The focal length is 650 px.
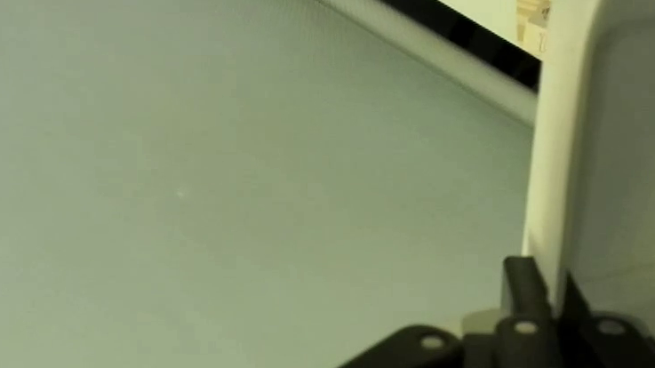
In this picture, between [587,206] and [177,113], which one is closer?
[587,206]

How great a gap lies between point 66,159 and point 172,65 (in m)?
0.137

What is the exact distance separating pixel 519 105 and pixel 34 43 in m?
0.477

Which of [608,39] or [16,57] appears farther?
[16,57]

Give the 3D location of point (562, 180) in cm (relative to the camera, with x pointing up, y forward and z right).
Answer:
(0.1, 14.3, 5.3)

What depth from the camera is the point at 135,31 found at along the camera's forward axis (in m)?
0.700

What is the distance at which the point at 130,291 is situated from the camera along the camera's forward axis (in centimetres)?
57.3

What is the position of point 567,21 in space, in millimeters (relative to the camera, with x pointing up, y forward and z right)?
(35, 140, 52)

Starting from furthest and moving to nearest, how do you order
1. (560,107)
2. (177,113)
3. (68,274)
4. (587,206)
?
(177,113)
(68,274)
(587,206)
(560,107)

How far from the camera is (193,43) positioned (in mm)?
694

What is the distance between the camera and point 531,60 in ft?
1.978

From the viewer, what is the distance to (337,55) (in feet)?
2.259

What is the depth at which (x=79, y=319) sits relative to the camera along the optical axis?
0.560m

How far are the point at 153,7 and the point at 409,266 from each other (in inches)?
14.92

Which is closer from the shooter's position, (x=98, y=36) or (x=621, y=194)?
(x=621, y=194)

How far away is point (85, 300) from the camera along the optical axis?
56.7 cm

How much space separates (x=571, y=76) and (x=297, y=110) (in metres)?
0.529

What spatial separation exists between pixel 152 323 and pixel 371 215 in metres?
0.211

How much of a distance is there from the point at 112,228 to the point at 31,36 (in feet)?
0.750

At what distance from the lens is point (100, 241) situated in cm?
59.2

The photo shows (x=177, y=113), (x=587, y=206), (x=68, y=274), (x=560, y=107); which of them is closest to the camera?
(x=560, y=107)

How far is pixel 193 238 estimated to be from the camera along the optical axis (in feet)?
1.959

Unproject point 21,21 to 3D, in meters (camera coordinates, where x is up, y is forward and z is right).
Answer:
(0.157, 0.701, -0.296)
